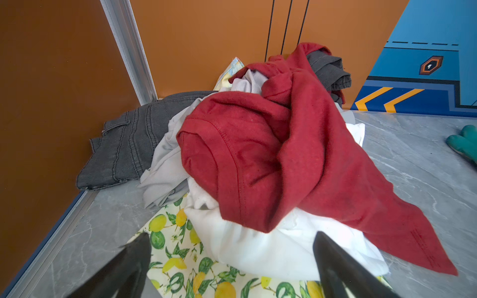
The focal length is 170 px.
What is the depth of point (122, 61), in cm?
41.6
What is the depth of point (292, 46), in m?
0.410
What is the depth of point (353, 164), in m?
0.191
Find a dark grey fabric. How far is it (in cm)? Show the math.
Pixel: (327, 65)
Opposite edges: (319, 50), (341, 89)
Apparent size = sqrt((341 - 319)**2 + (89 - 50)**2) = 45 px
True size ~ 8.7 cm
Depth = focal length * true size / apparent size = 170 * 8.7 / 45 = 32.9 cm
